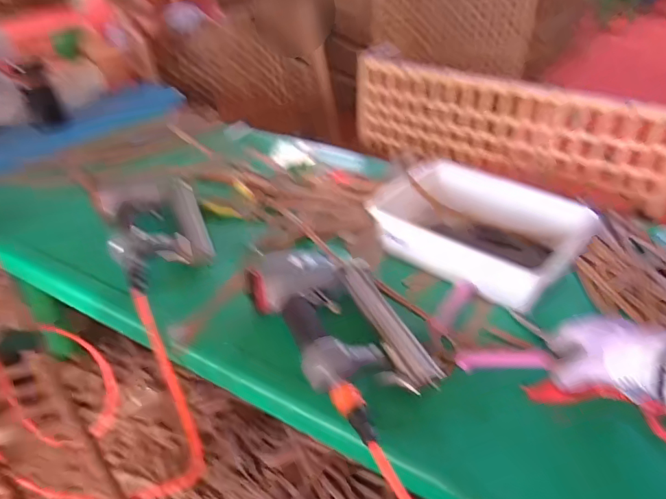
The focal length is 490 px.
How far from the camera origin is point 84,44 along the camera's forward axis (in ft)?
5.471

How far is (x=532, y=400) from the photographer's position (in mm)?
515

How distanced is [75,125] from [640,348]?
4.023ft

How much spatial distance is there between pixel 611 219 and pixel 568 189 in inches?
5.17

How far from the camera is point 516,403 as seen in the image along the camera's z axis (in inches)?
20.27

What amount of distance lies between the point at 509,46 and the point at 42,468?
1.997 metres

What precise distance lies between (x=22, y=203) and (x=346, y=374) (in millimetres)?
702

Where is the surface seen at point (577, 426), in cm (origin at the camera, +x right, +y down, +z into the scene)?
(24.7, 17.9, 49.5)

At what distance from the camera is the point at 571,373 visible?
0.501 m

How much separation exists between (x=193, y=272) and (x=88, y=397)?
1.867ft

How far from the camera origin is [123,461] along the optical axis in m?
0.930

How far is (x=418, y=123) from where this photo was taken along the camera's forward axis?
40.65 inches

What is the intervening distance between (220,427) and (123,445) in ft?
0.619

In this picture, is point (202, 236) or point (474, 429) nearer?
point (474, 429)

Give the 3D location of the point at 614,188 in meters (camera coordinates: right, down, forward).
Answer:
(0.493, -0.107, 0.854)

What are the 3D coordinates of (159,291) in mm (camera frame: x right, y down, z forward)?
(-231, 56, 650)

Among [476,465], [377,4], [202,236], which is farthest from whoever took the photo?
[377,4]

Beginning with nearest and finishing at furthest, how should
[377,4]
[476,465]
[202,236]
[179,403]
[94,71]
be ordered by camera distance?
1. [476,465]
2. [179,403]
3. [202,236]
4. [94,71]
5. [377,4]

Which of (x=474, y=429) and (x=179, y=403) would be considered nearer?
(x=474, y=429)

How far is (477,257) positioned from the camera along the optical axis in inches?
24.63

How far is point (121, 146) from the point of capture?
1.003 meters

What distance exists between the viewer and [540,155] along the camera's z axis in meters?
0.909

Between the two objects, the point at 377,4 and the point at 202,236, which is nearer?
the point at 202,236
